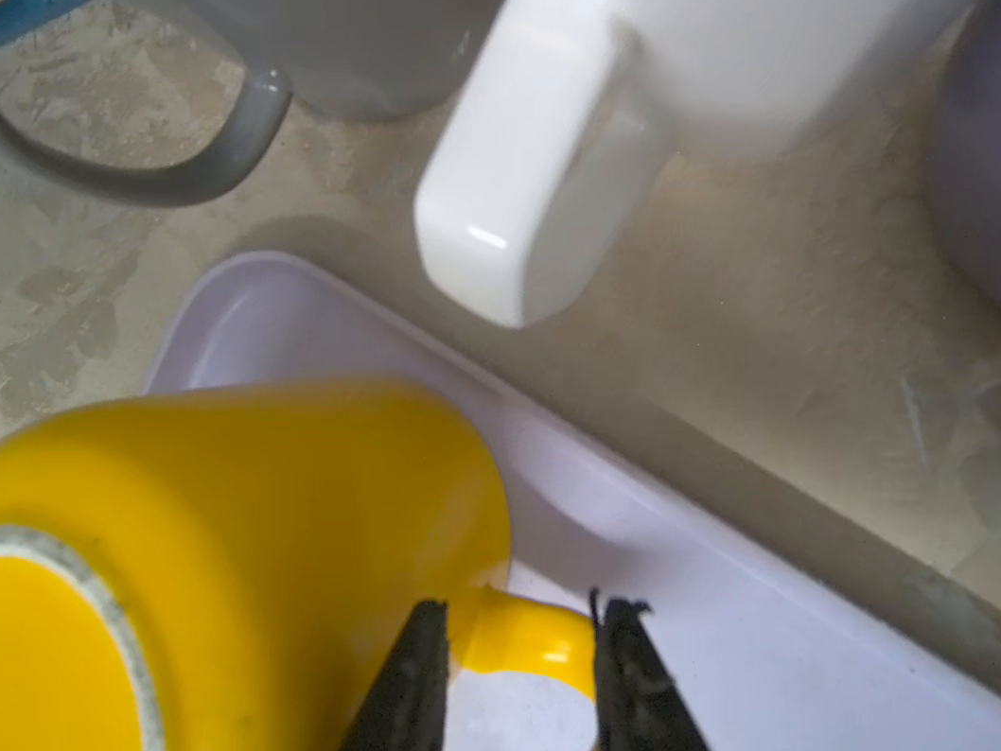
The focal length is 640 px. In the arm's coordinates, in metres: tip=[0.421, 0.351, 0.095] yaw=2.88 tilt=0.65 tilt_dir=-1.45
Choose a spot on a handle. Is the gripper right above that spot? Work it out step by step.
Handle: pixel (534, 634)
Where the gripper would land: (593, 532)
Error right in the picture ~ -0.004 m
Error up in the picture ~ -0.008 m
Picture right, in the arm's axes = (cos(yaw), sin(yaw)) = (cos(2.88), sin(2.88)) = (-0.966, 0.259)
Picture up, in the arm's axes = (-sin(yaw), cos(yaw)) = (-0.259, -0.966)
Move = error right * picture right + error up * picture up = -0.004 * (-0.966, 0.259) + (-0.008) * (-0.259, -0.966) = (0.006, 0.007) m
New position = tip + move = (0.421, 0.351) + (0.006, 0.007) = (0.427, 0.358) m
Length of the move = sqrt(0.006**2 + 0.007**2) = 0.009 m
Lined up (within 0.02 m)? 0.009 < 0.02, so yes
